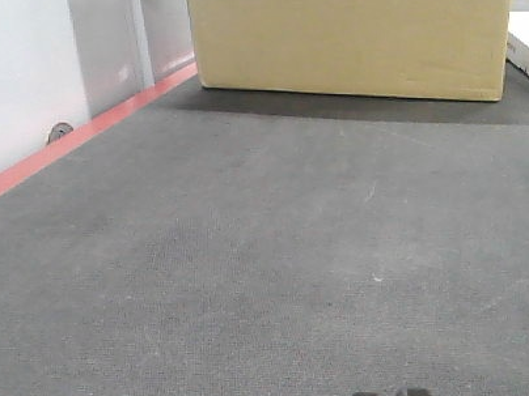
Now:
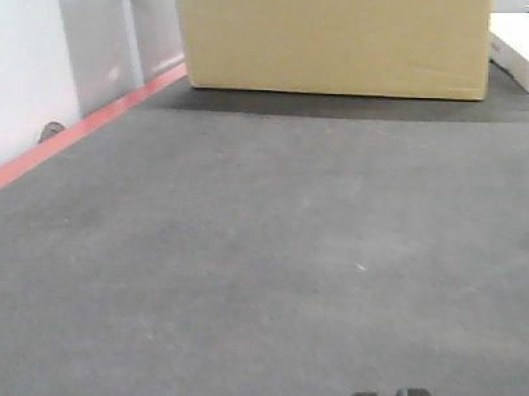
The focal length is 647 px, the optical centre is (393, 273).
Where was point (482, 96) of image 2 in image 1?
[499, 96]
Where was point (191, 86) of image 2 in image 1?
[202, 86]
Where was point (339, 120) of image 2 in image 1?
[353, 122]
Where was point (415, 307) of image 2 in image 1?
[435, 324]
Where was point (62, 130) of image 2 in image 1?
[70, 131]
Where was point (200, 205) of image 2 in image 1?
[210, 211]
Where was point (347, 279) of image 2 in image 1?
[363, 292]
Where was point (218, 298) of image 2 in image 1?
[227, 312]
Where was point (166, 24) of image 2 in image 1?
[177, 22]
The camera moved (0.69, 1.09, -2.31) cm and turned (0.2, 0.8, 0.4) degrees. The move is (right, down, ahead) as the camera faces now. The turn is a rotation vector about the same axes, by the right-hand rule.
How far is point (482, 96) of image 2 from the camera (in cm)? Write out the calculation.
Match in image 1: (499, 96)
Lens distortion: small
With the camera's turn undone = (499, 96) rotated by (-0.2, -0.8, -0.4) degrees = (488, 98)
Shift in x = 488 − 482 = 6 px, too small to triangulate
Depth ≈ 97.4 cm
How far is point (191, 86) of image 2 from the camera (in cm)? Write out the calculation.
Match in image 1: (202, 86)
Lens distortion: small
With the camera's turn undone = (202, 86) rotated by (-0.2, -0.8, -0.4) degrees = (191, 89)
Shift in y = 89 − 86 = 3 px, too small to triangulate
Depth ≈ 103.4 cm
